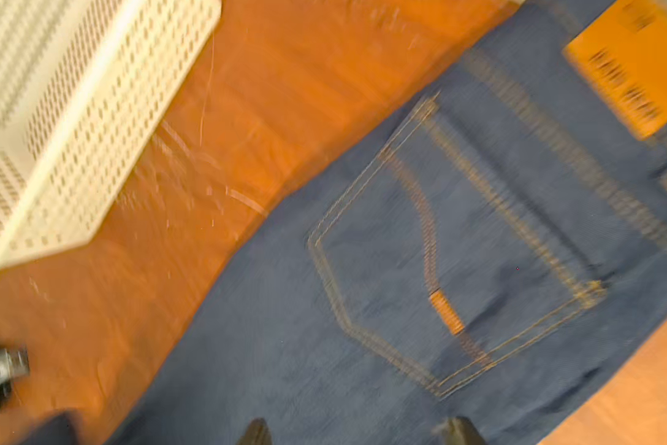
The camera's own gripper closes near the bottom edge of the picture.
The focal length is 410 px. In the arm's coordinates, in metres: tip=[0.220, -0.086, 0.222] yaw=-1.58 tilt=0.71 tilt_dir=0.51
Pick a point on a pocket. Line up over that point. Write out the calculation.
Pocket: at (453, 280)
Where the gripper would land: (467, 325)
Error right in the picture ~ -0.009 m
Error up in the picture ~ 0.027 m
Picture right, in the arm's axes = (cos(yaw), sin(yaw)) = (cos(-1.58), sin(-1.58)) = (-0.009, -1.000)
Picture up, in the arm's axes = (-sin(yaw), cos(yaw)) = (1.000, -0.009)
Move = error right * picture right + error up * picture up = -0.009 * (-0.009, -1.000) + 0.027 * (1.000, -0.009) = (0.027, 0.009) m
Goal = tip + move = (0.220, -0.086) + (0.027, 0.009) = (0.247, -0.077) m
Distance to move = sqrt(0.027**2 + 0.009**2) = 0.028 m
Lined up before the move (within 0.02 m)? 0.028 >= 0.02, so no
